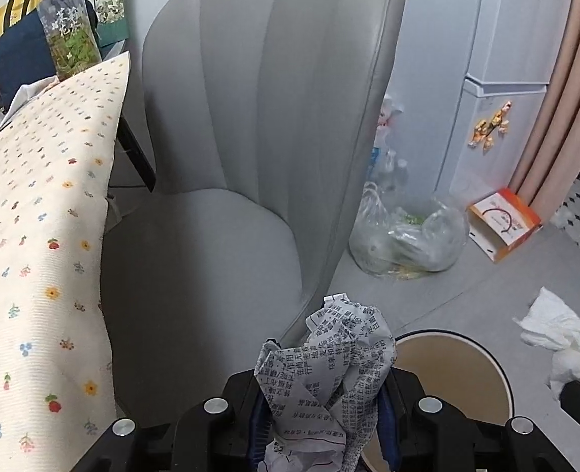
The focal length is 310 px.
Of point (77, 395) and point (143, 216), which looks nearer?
point (77, 395)

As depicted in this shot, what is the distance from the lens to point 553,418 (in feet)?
1.814

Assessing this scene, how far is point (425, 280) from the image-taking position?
915 mm

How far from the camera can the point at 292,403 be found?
84 mm

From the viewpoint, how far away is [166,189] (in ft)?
2.020

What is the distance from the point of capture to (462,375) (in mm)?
408

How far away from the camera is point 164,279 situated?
1.559ft

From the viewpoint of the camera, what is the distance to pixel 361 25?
0.763ft

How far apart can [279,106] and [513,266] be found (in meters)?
0.993

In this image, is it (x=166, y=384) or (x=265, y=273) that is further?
(x=265, y=273)

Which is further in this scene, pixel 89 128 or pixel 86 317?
pixel 89 128

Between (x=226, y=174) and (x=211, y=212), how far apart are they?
81mm

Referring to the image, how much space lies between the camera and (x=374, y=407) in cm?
8.8

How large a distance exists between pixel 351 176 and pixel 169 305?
1.063 ft

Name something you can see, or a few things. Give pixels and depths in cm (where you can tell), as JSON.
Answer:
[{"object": "crumpled printed paper", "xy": [329, 376], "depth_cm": 8.5}, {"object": "grey chair", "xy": [270, 121], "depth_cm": 44.6}, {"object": "worktop", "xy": [11, 259]}]

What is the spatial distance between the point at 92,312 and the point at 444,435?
167mm

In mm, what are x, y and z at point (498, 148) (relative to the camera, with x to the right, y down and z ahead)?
(662, -303, 822)

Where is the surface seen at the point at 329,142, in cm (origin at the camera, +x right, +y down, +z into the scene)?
(4.0, -9.7, 31.2)
